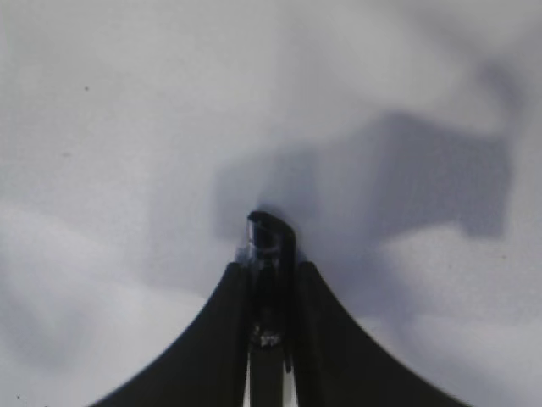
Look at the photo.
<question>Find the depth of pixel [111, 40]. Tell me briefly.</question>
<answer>Its depth is about 10.5 cm.</answer>
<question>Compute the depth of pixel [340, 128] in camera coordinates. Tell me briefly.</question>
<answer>It's 10.6 cm away.</answer>
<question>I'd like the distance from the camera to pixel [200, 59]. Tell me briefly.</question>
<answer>Estimated at 10.5 cm.</answer>
